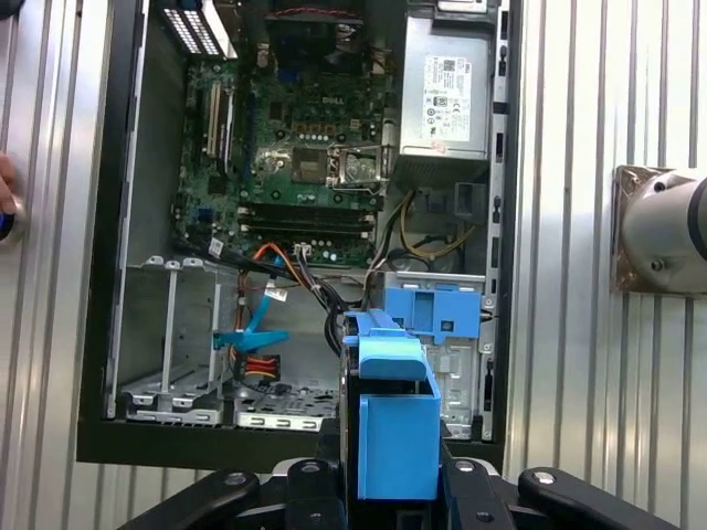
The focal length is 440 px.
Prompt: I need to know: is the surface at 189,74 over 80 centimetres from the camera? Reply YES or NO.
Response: NO

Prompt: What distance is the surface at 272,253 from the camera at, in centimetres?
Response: 50.3 centimetres

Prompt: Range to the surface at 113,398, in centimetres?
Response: 36.9 centimetres

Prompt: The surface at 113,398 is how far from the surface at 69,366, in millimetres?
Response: 224 millimetres

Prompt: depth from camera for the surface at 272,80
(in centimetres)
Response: 53.7 centimetres

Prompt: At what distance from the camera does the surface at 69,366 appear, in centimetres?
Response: 53.7 centimetres

